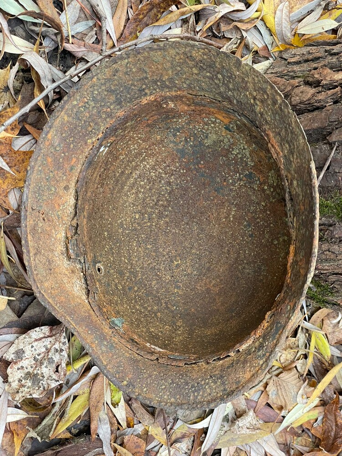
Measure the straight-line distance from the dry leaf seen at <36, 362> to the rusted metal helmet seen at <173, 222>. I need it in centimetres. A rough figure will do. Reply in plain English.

It's about 19 cm.

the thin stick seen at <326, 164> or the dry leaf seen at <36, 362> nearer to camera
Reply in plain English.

The thin stick, it seems.

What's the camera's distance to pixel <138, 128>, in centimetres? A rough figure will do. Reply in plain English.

Estimated at 43 cm.

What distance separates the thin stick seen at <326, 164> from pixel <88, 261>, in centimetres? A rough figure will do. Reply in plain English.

I get 19 cm.

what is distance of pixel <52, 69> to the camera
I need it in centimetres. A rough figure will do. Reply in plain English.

Its depth is about 51 cm.

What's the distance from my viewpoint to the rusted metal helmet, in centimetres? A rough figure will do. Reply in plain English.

Close to 45 cm.

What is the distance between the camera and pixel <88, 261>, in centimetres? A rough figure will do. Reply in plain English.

It's 44 cm away.

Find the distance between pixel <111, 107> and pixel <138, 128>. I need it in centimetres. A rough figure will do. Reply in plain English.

Around 3 cm.

